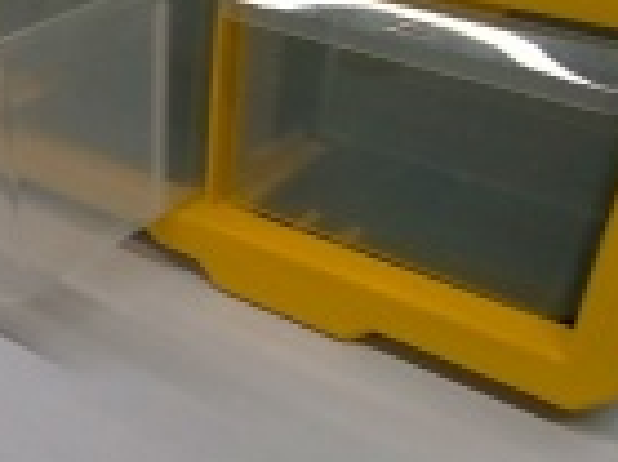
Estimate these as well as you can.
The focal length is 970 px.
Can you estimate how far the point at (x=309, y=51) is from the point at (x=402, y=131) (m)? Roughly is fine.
roughly 0.04 m

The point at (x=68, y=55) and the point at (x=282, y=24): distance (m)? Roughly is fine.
roughly 0.06 m

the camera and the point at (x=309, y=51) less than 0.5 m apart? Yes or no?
yes

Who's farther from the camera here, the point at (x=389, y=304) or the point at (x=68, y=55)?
the point at (x=389, y=304)

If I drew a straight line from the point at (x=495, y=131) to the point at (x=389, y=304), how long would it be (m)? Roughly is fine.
roughly 0.06 m

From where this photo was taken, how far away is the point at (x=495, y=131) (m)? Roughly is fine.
roughly 0.27 m

